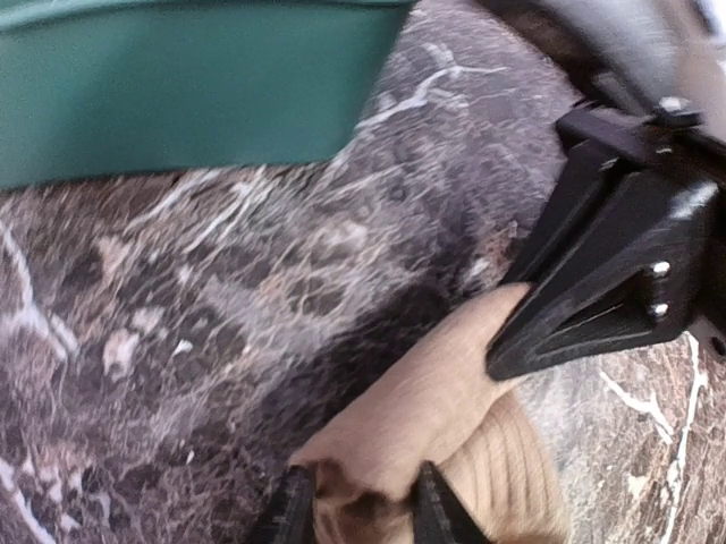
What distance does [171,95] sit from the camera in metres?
0.096

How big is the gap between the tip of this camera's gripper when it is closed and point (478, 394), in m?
0.044

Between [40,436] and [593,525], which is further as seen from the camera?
[593,525]

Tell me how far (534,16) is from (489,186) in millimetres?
107

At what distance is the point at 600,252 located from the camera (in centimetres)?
9.7

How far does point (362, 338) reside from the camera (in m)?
0.131

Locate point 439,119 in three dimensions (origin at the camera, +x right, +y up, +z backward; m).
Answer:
(0.042, 0.076, -0.178)

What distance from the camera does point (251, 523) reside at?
102 mm

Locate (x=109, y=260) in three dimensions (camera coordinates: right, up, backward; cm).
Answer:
(-8.7, 0.5, -12.1)

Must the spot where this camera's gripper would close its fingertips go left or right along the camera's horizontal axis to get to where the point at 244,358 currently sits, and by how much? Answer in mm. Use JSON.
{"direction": "left", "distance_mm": 38}

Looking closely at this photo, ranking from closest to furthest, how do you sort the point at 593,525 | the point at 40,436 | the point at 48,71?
the point at 48,71 → the point at 40,436 → the point at 593,525

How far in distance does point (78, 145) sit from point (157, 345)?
74mm

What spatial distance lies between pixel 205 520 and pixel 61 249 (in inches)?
4.25

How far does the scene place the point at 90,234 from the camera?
122mm

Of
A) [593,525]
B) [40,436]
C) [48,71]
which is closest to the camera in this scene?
[48,71]

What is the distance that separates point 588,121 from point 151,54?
146 millimetres

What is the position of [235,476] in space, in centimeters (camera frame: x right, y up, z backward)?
(-3.7, -6.3, -10.6)

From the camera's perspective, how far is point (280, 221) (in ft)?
0.461

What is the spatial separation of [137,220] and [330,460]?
0.107 meters

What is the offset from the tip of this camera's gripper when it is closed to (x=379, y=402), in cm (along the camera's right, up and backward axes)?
(0.5, 1.9, -0.8)

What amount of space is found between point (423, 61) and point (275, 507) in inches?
8.49

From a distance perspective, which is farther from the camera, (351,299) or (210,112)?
(351,299)

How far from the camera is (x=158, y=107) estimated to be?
0.099 metres

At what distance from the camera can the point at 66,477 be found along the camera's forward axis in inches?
3.60

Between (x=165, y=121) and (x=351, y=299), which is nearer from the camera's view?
(x=165, y=121)

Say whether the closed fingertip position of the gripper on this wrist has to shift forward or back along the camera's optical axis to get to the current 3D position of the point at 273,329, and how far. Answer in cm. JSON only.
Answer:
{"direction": "forward", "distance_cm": 3.4}

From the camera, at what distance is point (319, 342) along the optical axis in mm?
128
